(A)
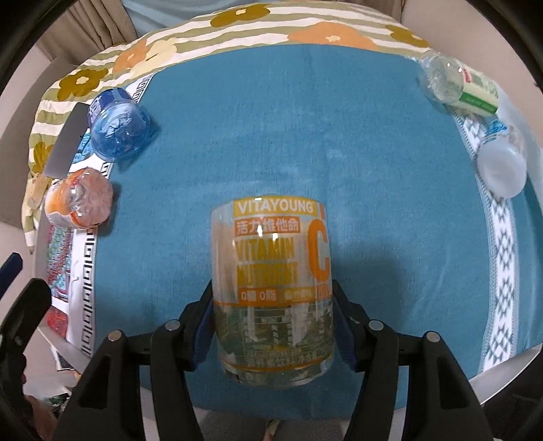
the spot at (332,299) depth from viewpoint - 9.2 cm
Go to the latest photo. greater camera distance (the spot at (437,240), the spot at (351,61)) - The spot at (351,61)
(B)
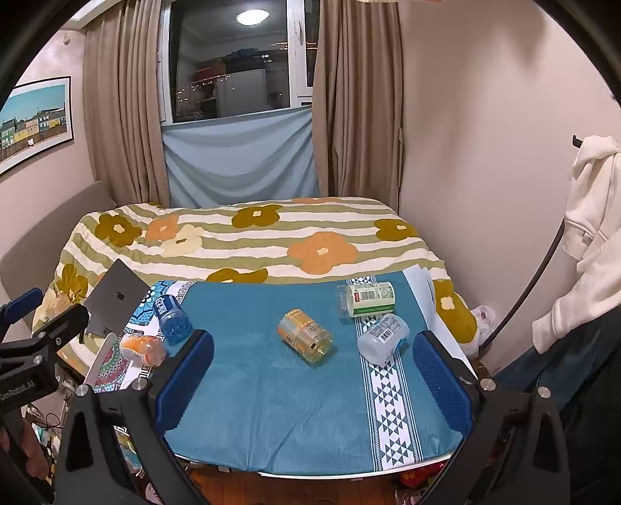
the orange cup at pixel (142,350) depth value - 31.6 cm
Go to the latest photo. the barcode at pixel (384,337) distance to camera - 34.2 cm
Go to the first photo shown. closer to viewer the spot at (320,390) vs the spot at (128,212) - The spot at (320,390)
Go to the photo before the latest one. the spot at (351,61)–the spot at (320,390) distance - 31.5 cm
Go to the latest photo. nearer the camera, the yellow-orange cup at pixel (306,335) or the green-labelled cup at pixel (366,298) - The yellow-orange cup
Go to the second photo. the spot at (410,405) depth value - 29.5 cm
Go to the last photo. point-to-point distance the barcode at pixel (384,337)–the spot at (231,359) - 25.7 cm
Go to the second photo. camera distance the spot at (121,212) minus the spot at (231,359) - 72.4 cm
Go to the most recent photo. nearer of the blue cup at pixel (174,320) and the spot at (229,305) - The blue cup at pixel (174,320)
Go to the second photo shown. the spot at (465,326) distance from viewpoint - 56.1 cm
